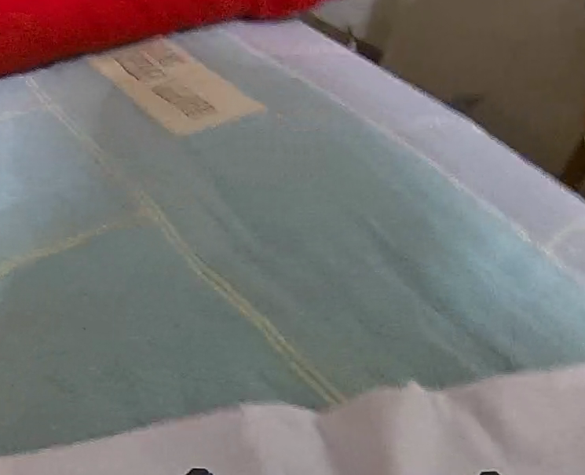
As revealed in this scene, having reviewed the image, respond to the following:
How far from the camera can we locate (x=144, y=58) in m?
0.439

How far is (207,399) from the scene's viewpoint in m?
0.214

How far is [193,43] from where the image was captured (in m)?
0.477

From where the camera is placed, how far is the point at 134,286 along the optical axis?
0.254 metres

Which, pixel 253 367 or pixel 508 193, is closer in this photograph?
pixel 253 367

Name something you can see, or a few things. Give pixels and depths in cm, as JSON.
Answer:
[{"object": "paper label", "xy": [173, 82], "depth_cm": 41.4}, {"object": "pale blue-green checked bed cover", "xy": [118, 254], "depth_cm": 26.8}, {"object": "white garment", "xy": [510, 435], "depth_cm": 22.2}]

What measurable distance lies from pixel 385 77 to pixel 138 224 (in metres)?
0.317

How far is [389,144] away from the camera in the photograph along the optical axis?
15.58 inches

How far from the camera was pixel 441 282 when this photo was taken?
294 millimetres

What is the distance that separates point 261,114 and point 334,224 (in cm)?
12.1

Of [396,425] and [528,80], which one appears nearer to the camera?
[396,425]

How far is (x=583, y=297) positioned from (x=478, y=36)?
4.223 ft

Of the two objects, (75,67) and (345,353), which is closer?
(345,353)

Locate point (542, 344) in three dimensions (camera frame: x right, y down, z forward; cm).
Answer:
(12.6, 5.1, 27.3)

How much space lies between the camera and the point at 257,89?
42.5cm

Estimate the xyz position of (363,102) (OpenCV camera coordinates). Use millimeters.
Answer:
(54, -107, 449)

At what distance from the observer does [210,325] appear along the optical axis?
0.803ft

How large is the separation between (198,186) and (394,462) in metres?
0.185
